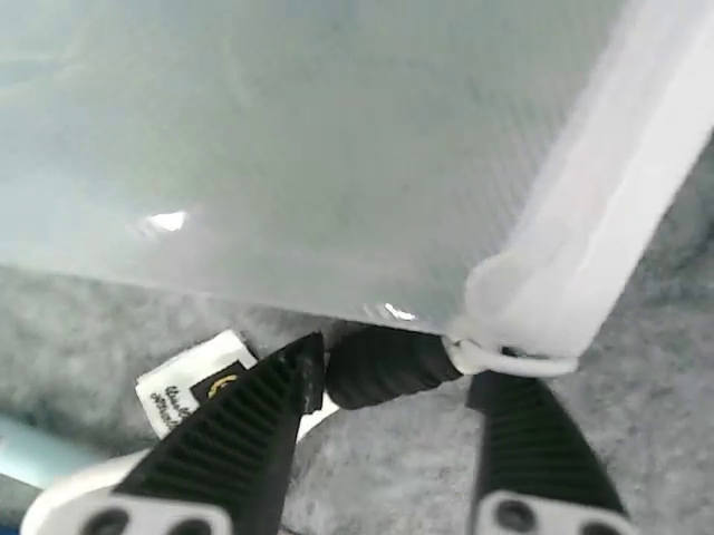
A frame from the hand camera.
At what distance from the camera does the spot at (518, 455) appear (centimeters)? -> 8.8 centimeters
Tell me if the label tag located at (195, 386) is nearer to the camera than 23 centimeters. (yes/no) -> yes
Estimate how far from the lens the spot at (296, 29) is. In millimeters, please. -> 99 millimeters
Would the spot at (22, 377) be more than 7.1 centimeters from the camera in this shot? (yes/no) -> yes
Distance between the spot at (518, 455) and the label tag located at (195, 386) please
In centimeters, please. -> 8.4 centimeters
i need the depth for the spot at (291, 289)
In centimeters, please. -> 12.5 centimeters
